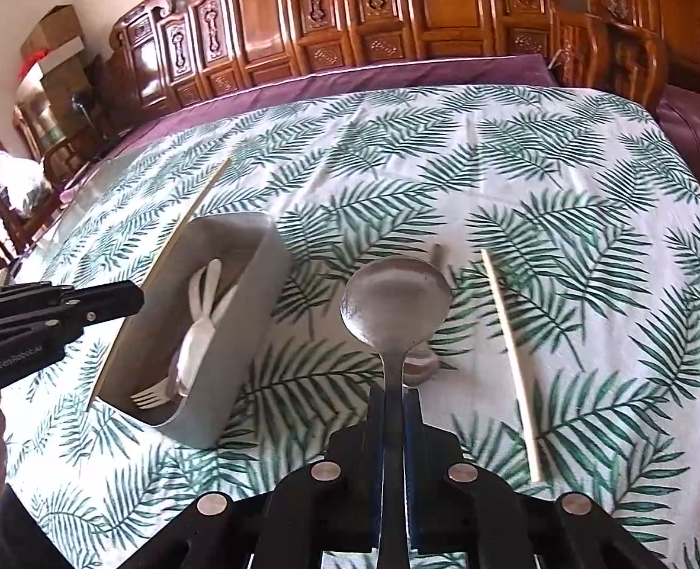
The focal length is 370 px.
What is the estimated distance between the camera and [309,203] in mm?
410

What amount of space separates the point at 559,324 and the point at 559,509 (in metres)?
0.21

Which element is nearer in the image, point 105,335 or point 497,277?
point 497,277

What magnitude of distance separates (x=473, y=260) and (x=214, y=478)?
0.895ft

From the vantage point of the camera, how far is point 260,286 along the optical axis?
0.973 feet

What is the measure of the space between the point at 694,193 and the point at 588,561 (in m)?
0.47

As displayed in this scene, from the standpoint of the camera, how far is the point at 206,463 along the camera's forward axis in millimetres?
239

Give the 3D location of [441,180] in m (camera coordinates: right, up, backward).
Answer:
(0.098, 0.116, -0.381)

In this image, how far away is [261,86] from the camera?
4.074ft

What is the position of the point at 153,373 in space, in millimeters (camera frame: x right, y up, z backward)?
(-193, -81, -310)

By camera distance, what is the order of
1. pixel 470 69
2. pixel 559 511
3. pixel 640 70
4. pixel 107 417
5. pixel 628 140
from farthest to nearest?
pixel 470 69 → pixel 640 70 → pixel 628 140 → pixel 107 417 → pixel 559 511

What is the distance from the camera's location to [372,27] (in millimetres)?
1035

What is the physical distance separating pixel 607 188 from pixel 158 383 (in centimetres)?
49.4

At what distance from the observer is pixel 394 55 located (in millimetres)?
1083

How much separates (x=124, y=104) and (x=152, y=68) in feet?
1.04

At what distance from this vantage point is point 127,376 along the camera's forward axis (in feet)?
0.94

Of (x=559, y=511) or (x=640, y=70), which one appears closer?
(x=559, y=511)

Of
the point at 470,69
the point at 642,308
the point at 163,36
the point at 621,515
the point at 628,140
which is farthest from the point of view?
the point at 163,36

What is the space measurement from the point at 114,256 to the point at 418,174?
46.2cm

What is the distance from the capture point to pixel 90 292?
0.561 feet

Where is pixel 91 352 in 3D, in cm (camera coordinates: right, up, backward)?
(-32.1, -7.5, -36.0)

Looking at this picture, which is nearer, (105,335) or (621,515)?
(621,515)

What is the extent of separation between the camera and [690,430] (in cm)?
15.2
